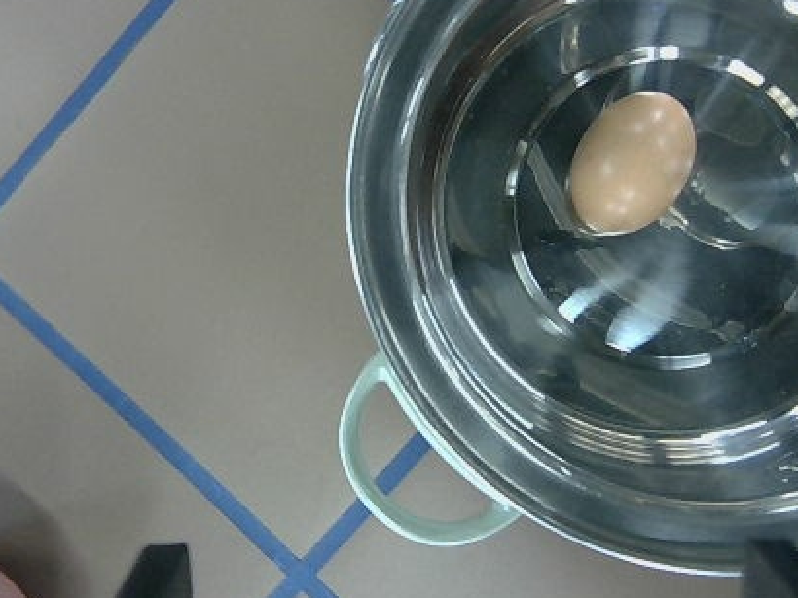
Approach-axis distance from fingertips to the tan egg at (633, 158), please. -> 19.1 centimeters
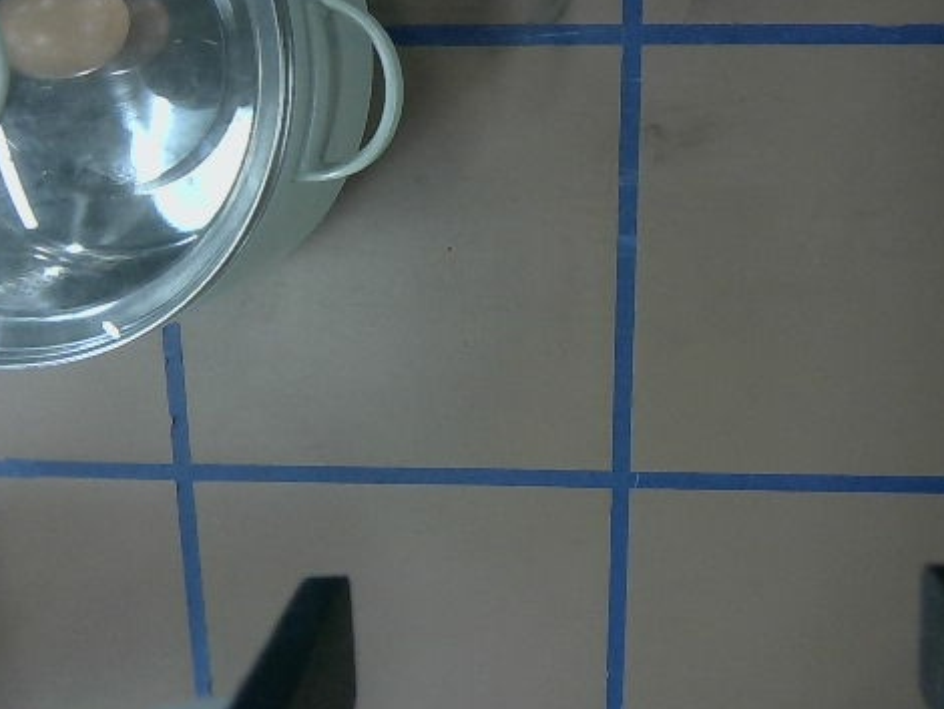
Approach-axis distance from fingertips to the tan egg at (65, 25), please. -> 25.1 centimeters
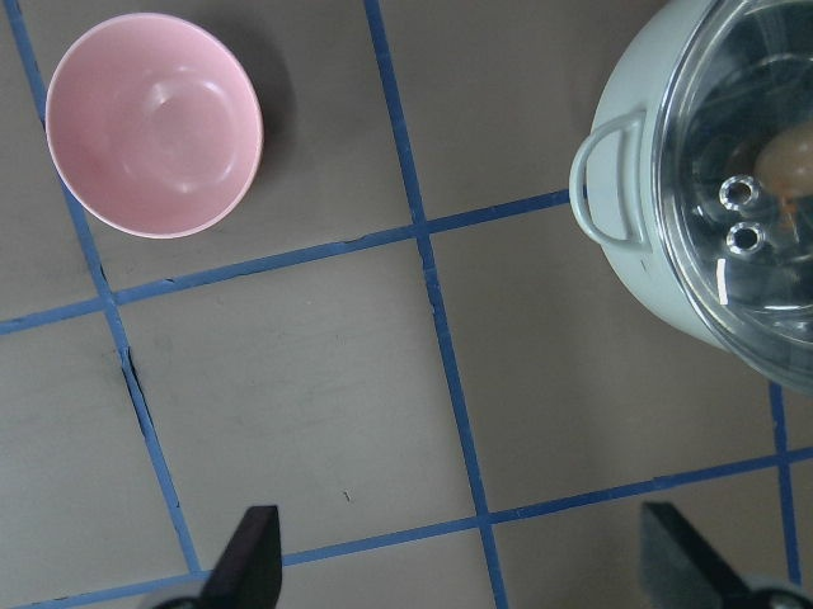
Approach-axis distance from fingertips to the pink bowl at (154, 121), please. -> 26.1 centimeters
